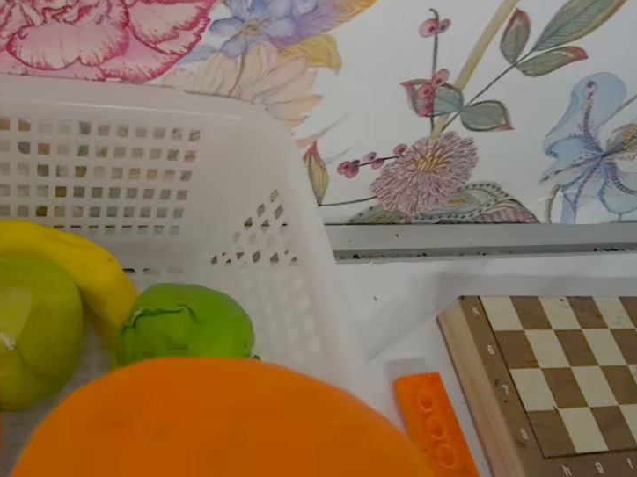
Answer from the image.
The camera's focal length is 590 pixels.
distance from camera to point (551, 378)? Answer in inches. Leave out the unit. 16.8
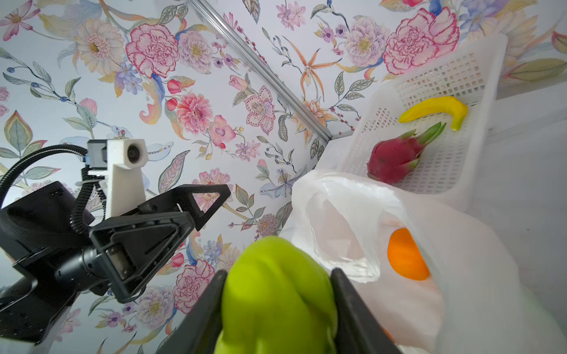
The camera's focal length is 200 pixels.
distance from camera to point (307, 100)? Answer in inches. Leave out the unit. 31.8
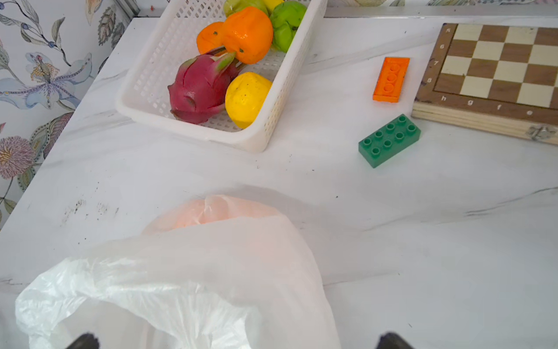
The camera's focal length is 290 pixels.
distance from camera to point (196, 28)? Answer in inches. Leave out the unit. 21.0
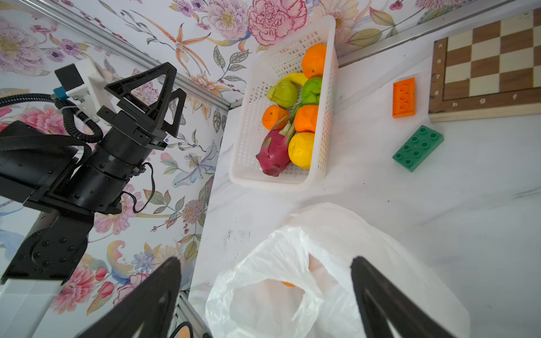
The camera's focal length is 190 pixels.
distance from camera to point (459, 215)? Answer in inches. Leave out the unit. 10.2
